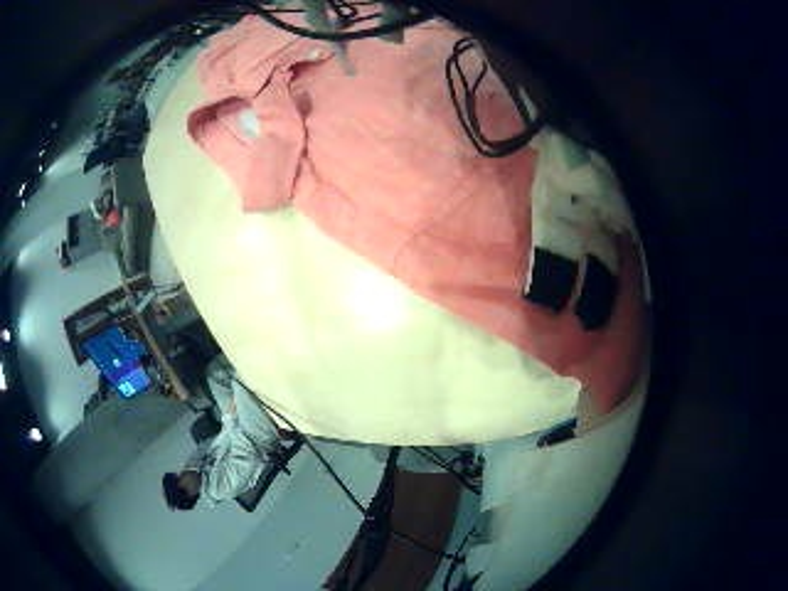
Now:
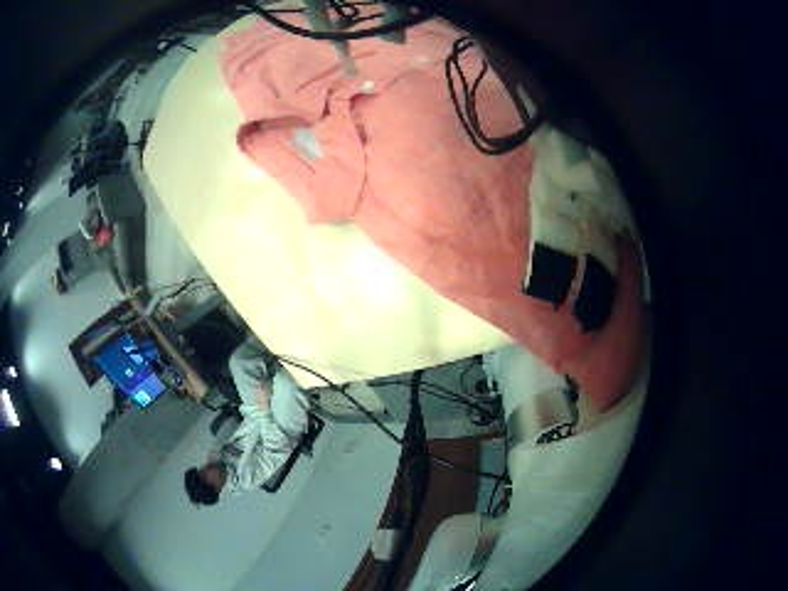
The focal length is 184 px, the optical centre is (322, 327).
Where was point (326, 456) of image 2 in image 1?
[302, 473]
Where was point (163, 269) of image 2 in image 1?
[163, 264]
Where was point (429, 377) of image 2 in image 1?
hidden
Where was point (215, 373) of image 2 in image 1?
[199, 375]
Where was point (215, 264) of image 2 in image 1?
[194, 289]
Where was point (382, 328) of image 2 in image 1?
[365, 402]
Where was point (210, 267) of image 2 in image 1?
[190, 289]
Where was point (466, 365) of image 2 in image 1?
hidden
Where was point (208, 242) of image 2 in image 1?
[187, 264]
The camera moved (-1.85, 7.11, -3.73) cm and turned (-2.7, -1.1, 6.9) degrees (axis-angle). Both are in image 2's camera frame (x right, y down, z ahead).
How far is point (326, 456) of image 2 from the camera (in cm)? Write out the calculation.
In image 1: (302, 473)
Lens distortion: too large to triangulate
Estimated depth ~ 160.7 cm
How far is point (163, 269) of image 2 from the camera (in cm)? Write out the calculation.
In image 1: (163, 264)
Lens distortion: too large to triangulate
Estimated depth ~ 209.3 cm
